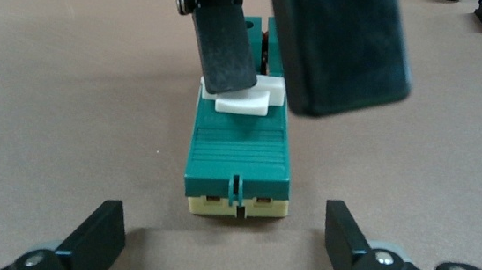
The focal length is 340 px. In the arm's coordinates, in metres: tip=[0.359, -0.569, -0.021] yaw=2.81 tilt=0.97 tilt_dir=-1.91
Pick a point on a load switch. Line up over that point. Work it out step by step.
Load switch: pixel (239, 149)
Going straight down, the gripper lands at: (225, 220)
Offset right in the image ≈ 0.008 m
Offset up in the image ≈ 0.009 m
Image right, in the arm's axes = (cos(yaw), sin(yaw)) = (cos(2.81), sin(2.81)) = (-0.946, 0.326)
Image up, in the arm's axes = (-sin(yaw), cos(yaw)) = (-0.326, -0.946)
Move = offset right × image right + offset up × image up = 0.008 × (-0.946, 0.326) + 0.009 × (-0.326, -0.946) = (-0.011, -0.006) m
Goal = tip + move = (0.359, -0.569) + (-0.011, -0.006) = (0.348, -0.575) m
Length of the move = √((-0.011)² + (-0.006)²) = 0.013 m
Already lined up (within 0.02 m)? 0.013 < 0.02, so yes
